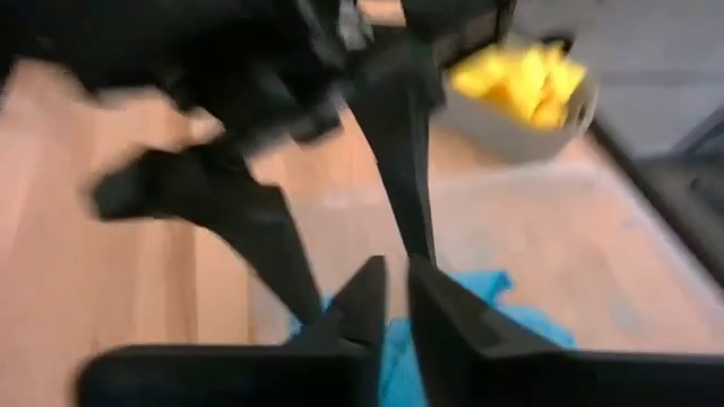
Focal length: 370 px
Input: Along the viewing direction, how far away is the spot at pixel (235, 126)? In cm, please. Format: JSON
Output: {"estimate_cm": 14.1}
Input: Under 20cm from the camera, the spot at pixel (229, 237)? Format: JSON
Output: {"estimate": true}
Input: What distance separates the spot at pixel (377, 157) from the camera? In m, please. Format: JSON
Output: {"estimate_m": 0.130}
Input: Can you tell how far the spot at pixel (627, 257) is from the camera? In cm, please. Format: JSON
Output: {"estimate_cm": 41.8}
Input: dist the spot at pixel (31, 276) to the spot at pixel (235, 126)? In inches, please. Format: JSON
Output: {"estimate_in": 10.8}
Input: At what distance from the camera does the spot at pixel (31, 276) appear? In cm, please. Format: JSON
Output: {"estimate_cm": 28.9}
